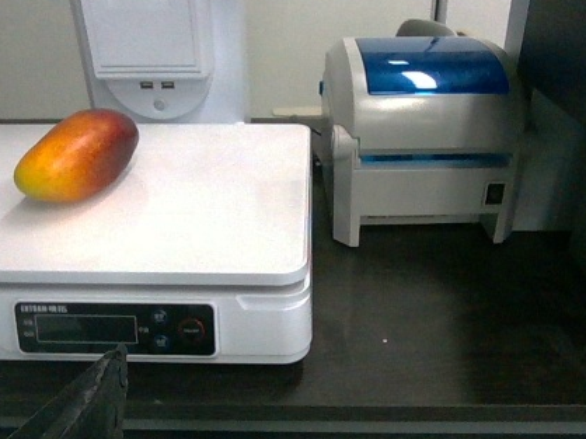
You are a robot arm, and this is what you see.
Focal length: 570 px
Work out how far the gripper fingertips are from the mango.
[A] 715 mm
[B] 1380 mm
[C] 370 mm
C
